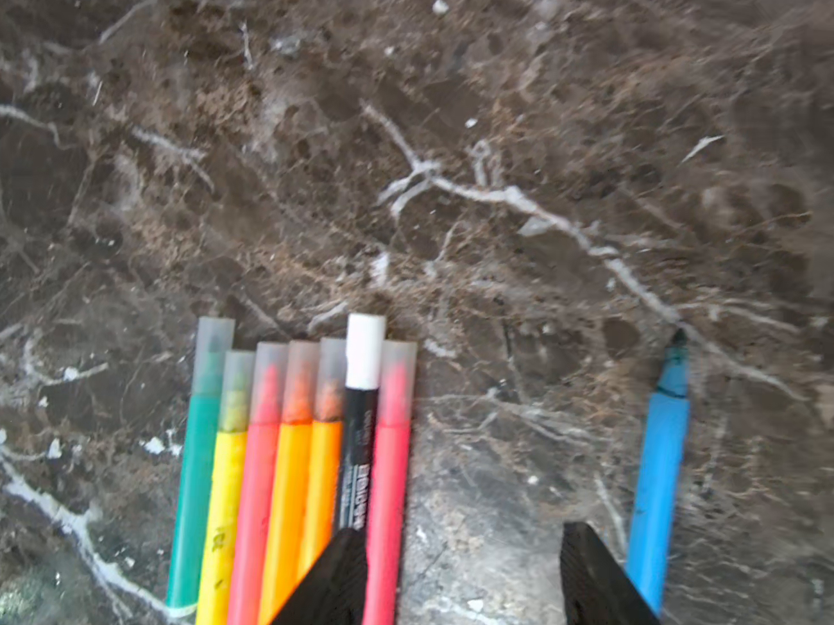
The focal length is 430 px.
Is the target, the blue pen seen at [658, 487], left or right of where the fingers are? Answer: right
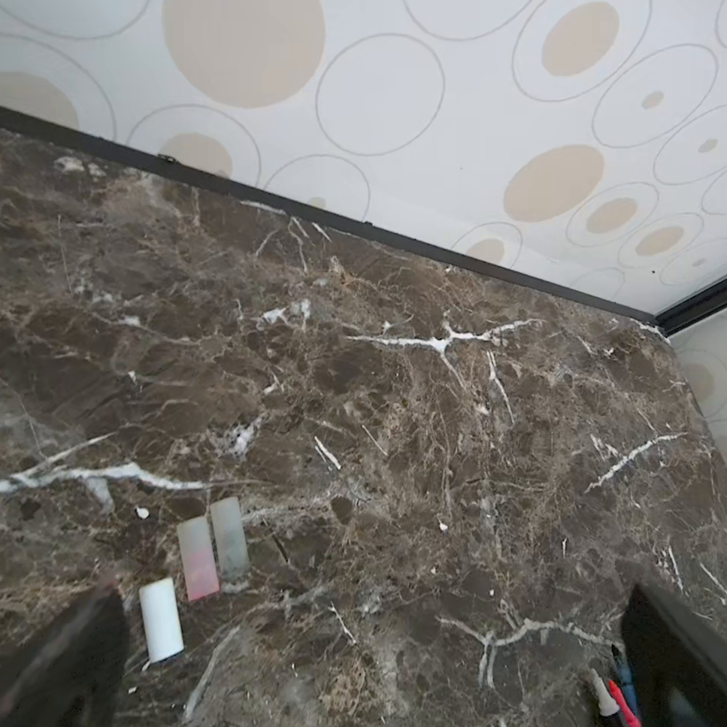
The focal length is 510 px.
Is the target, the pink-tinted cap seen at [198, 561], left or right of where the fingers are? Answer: left
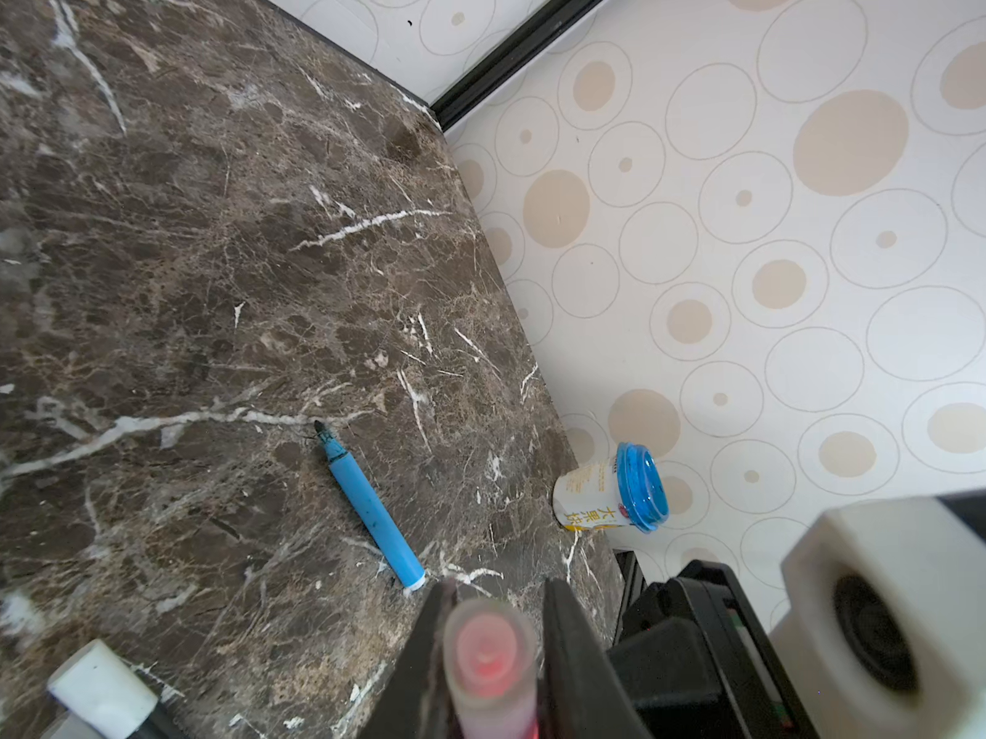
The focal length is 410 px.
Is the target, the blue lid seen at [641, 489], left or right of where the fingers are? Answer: right
